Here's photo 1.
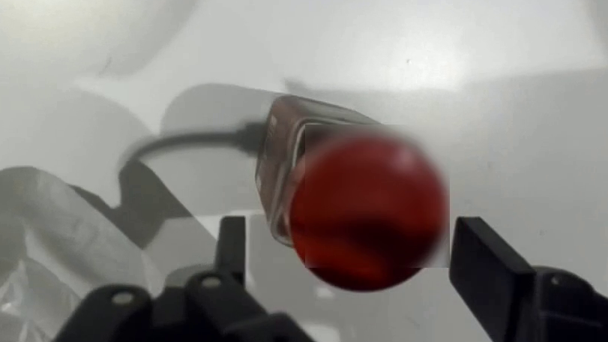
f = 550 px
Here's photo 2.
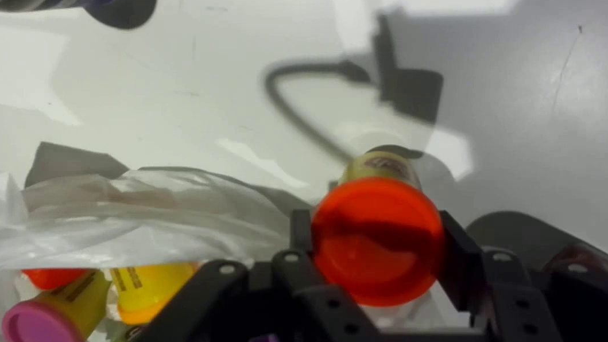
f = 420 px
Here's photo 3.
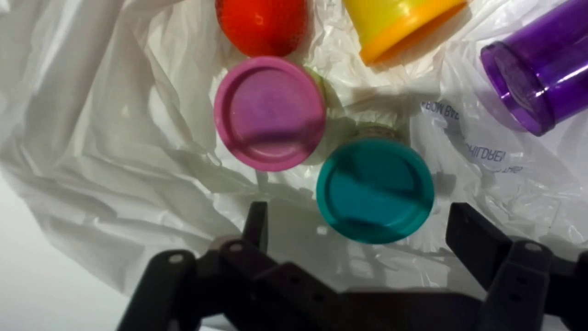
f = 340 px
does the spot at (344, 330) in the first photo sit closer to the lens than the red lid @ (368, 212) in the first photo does no
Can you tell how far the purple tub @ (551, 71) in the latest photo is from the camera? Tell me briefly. The purple tub @ (551, 71) in the latest photo sits about 12.9 cm away.
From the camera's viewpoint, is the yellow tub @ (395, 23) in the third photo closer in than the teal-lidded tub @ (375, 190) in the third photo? yes
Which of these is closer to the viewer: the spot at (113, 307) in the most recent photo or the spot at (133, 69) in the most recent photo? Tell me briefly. Looks like the spot at (133, 69) in the most recent photo.
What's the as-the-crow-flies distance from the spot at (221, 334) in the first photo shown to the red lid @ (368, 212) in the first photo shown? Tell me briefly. Approximately 6.2 cm.
